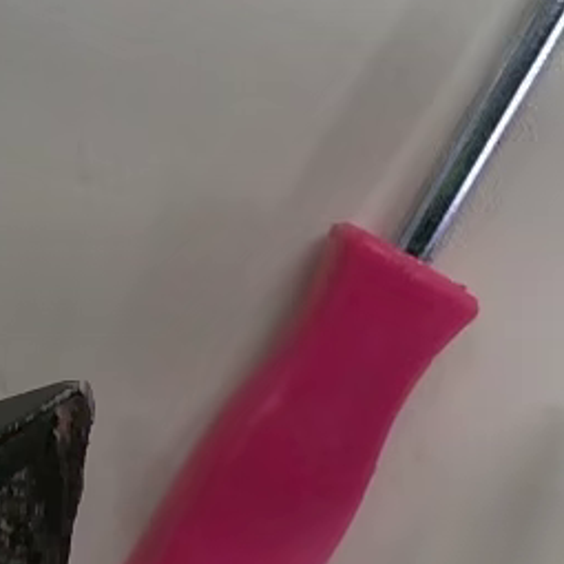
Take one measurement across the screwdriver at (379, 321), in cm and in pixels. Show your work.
True size ≈ 1.7 cm
Endpoints: (317, 283), (434, 355)
Size in pixels = sqrt((434 - 317)^2 + (355 - 283)^2) = 137 px
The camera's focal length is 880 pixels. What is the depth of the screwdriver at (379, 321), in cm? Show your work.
Depth = focal length * true size / size in pixels = 880 * 1.7 / 137 = 10.9 cm
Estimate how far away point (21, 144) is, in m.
0.102
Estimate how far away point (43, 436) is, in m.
0.086
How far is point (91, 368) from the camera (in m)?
0.109
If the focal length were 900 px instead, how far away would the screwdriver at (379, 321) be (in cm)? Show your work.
Depth = focal length * true size / size in pixels = 900 * 1.7 / 137 = 11.2 cm
